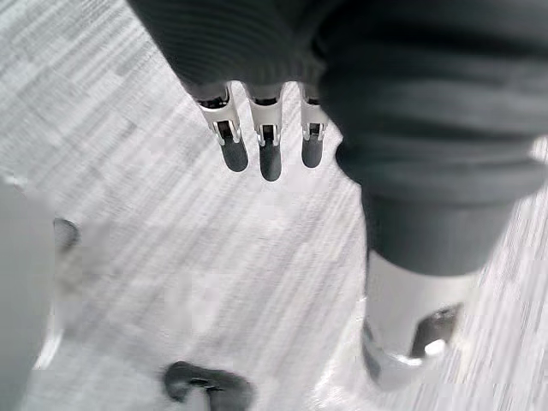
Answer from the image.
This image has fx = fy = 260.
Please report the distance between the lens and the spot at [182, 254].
19.4 inches.
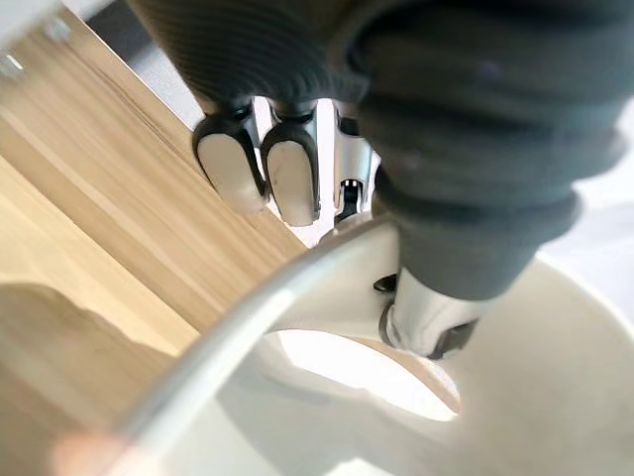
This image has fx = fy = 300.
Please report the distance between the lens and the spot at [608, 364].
3.8 inches.
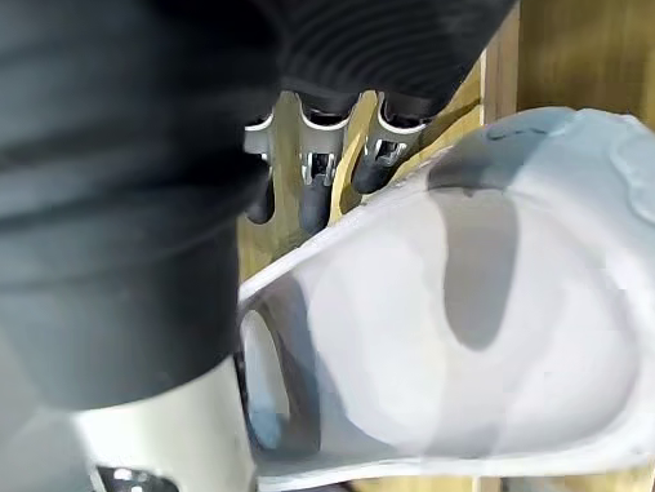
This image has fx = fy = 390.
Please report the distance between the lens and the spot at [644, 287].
2.8 inches.
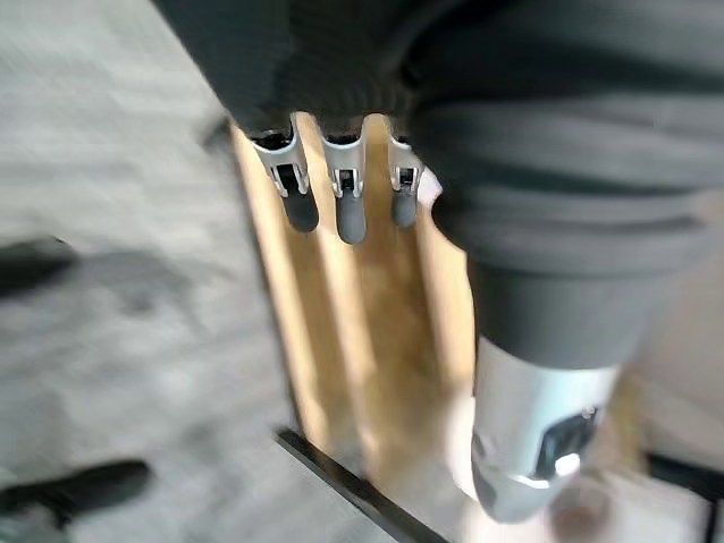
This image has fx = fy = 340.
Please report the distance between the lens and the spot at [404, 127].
2.6 inches.
